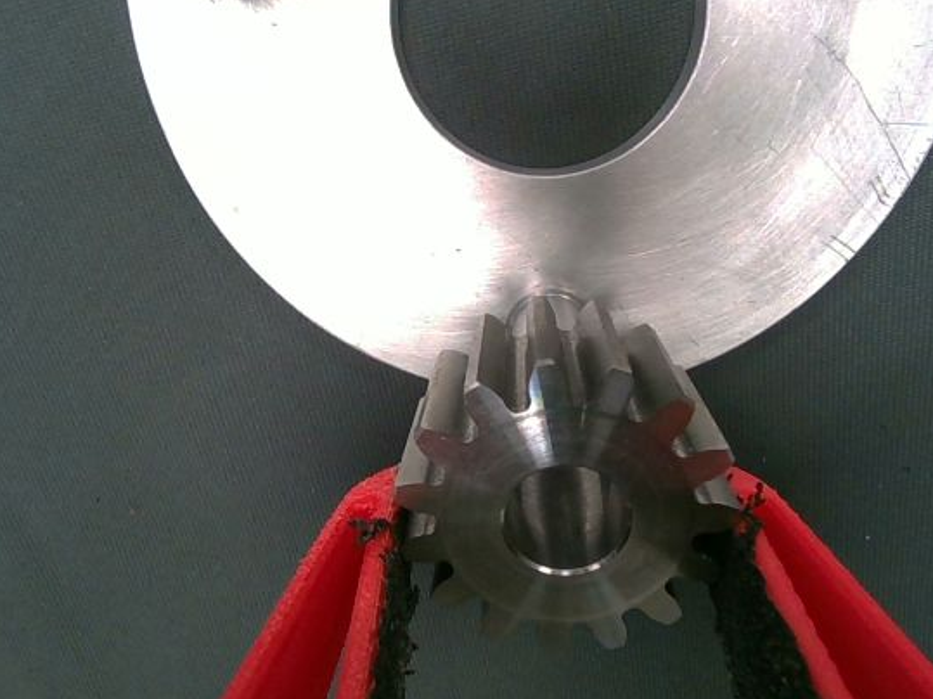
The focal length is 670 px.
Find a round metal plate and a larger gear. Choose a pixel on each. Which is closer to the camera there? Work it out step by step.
Round metal plate: pixel (807, 115), depth: about 11.0 cm
Larger gear: pixel (565, 462), depth: about 7.6 cm
Depths: 7.6 < 11.0
Closer: larger gear
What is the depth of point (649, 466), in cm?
7.6
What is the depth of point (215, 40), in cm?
10.7
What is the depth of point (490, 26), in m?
0.112
